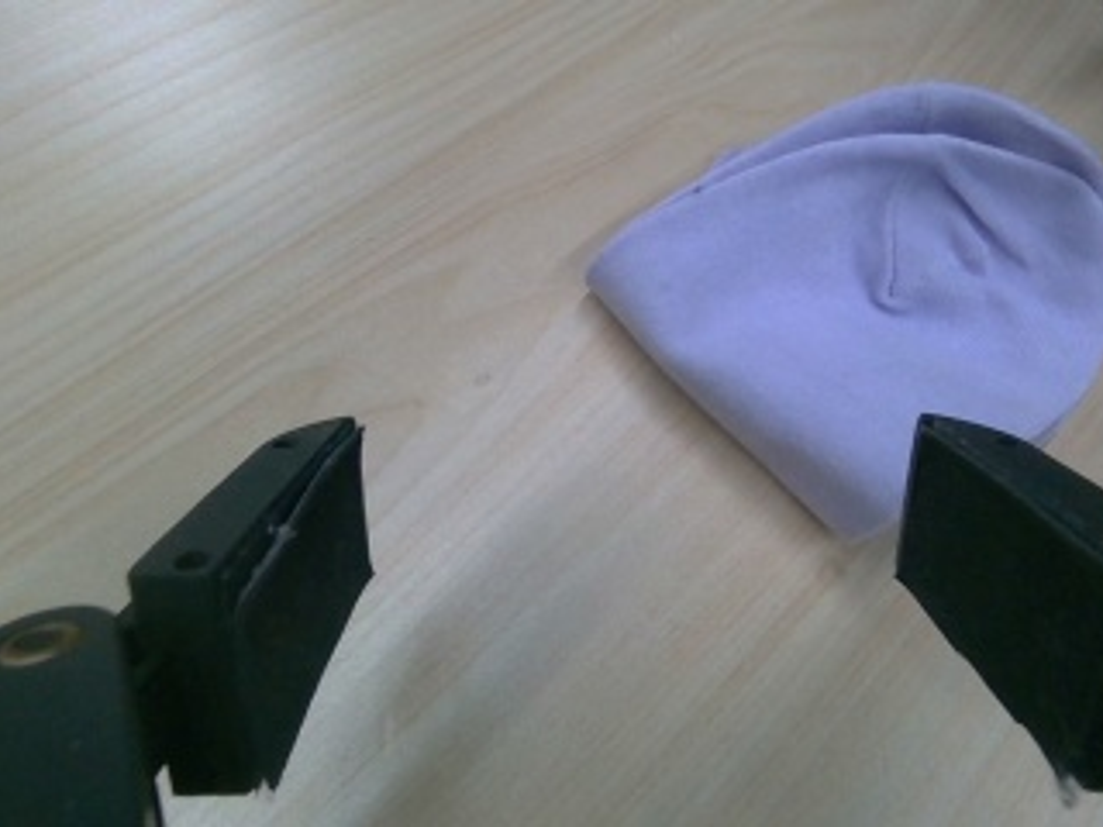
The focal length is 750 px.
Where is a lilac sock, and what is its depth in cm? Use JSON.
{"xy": [863, 284], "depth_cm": 17.0}
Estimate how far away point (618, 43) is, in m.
0.220
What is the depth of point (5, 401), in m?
0.156
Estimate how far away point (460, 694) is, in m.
0.139
